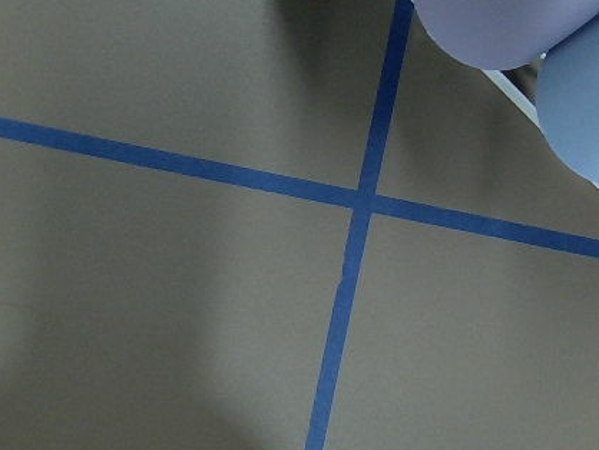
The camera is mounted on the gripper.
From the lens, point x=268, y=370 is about 35.4 cm away.
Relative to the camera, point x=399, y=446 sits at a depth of 35.3 cm.
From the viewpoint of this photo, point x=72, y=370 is 35.5 cm away.
